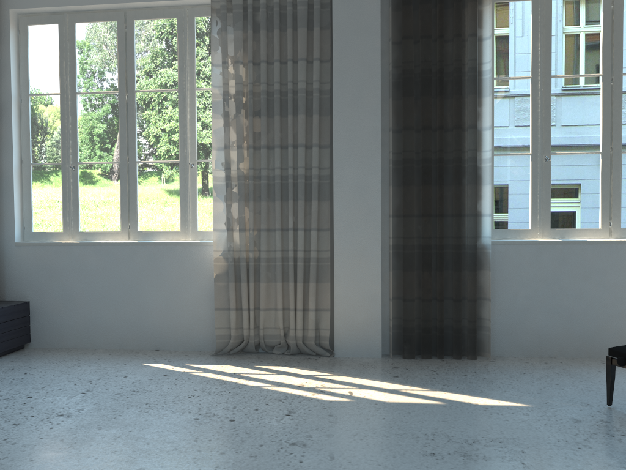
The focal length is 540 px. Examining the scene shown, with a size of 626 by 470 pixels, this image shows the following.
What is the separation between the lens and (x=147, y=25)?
4.63 meters

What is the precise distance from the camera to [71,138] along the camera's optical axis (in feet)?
15.5

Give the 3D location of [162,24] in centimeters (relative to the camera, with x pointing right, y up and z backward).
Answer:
(-128, 185, -462)

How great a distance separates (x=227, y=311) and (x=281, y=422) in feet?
5.46

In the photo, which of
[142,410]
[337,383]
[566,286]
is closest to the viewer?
[142,410]

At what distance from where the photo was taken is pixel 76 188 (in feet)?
15.5

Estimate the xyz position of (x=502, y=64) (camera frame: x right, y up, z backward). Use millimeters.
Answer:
(1515, 1414, -4326)

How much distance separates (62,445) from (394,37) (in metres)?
3.61

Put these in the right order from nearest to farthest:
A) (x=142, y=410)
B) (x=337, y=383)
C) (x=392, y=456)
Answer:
(x=392, y=456) → (x=142, y=410) → (x=337, y=383)

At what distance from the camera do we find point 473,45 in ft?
13.5

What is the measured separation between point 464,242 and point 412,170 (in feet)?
2.33

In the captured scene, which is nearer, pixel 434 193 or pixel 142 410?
pixel 142 410

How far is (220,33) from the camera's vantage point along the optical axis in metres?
4.37

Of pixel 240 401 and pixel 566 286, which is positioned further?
pixel 566 286

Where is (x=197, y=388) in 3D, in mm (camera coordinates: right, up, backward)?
(-749, -949, -3504)

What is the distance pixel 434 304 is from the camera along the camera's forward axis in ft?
14.1

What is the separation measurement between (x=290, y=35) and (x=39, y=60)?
226cm

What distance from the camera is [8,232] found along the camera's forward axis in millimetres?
4714

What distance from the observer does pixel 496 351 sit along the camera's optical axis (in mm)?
4304

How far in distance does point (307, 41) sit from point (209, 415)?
2941 millimetres

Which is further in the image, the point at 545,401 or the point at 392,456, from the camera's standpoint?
the point at 545,401

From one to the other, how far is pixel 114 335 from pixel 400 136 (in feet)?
9.58

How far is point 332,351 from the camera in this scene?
436 cm
